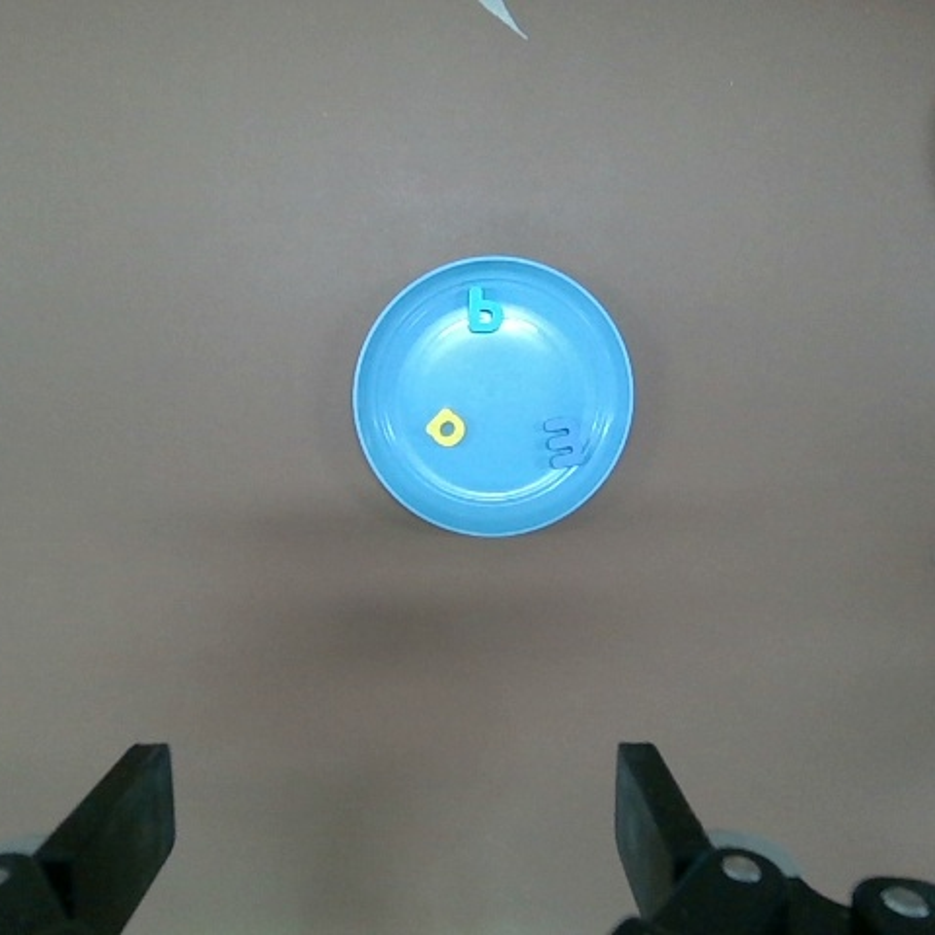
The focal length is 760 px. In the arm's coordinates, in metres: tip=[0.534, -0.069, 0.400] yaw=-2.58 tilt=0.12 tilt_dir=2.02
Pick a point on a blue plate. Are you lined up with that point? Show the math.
Blue plate: pixel (491, 390)
Going straight down, the gripper lands at: (437, 452)
Offset right in the picture ~ 0.040 m
Offset up in the picture ~ 0.043 m
Picture right, in the arm's axes = (cos(yaw), sin(yaw)) = (cos(-2.58), sin(-2.58)) = (-0.846, -0.533)
Picture up, in the arm's axes = (-sin(yaw), cos(yaw)) = (0.533, -0.846)
Move = offset right * picture right + offset up * picture up = 0.040 * (-0.846, -0.533) + 0.043 * (0.533, -0.846) = (-0.011, -0.058) m
Target = tip + move = (0.534, -0.069) + (-0.011, -0.058) = (0.523, -0.127) m
Length of the move = sqrt((-0.011)**2 + (-0.058)**2) = 0.059 m
Lined up (within 0.02 m)? 0.059 >= 0.02, so no
